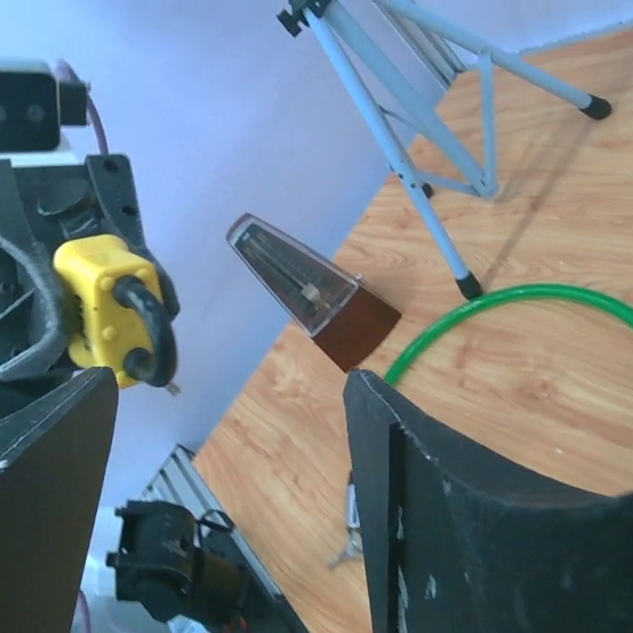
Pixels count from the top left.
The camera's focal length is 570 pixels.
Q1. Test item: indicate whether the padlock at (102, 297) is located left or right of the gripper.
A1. Left.

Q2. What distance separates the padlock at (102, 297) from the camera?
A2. 18.2 centimeters.

